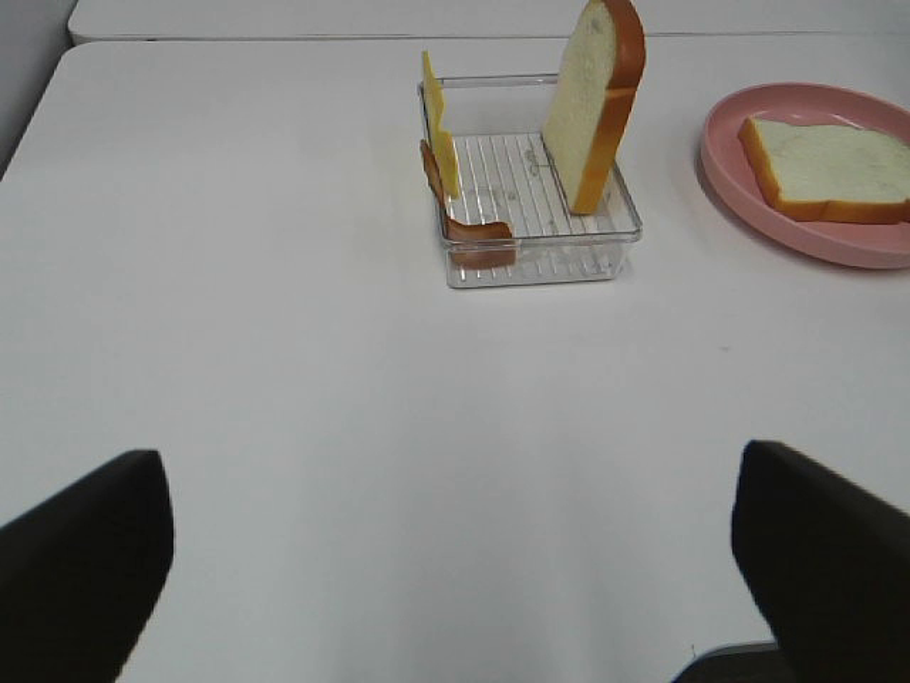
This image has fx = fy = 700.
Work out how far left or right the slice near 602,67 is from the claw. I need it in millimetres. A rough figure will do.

right by 105 millimeters

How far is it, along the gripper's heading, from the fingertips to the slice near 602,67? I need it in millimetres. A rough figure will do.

392 millimeters

